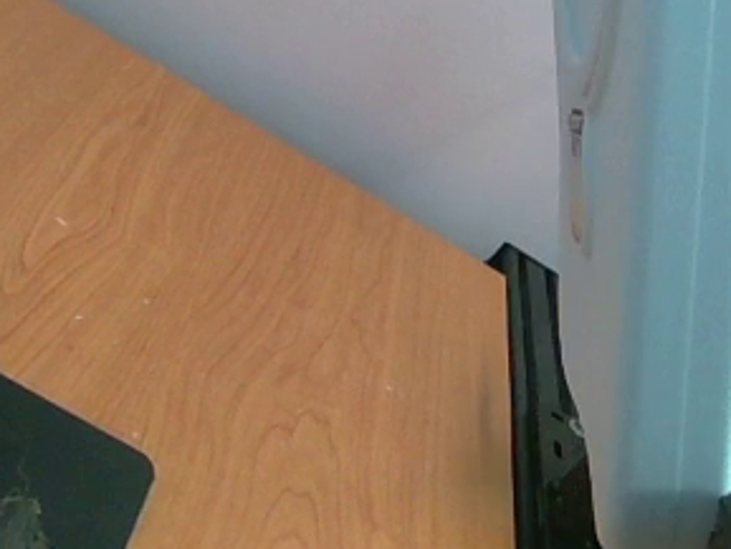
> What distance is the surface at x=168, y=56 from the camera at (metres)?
0.805
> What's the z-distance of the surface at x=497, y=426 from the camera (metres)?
0.664
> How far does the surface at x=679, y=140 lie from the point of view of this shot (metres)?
0.088
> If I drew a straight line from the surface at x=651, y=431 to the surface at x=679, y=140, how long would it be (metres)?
0.027
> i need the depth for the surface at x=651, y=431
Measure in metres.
0.092
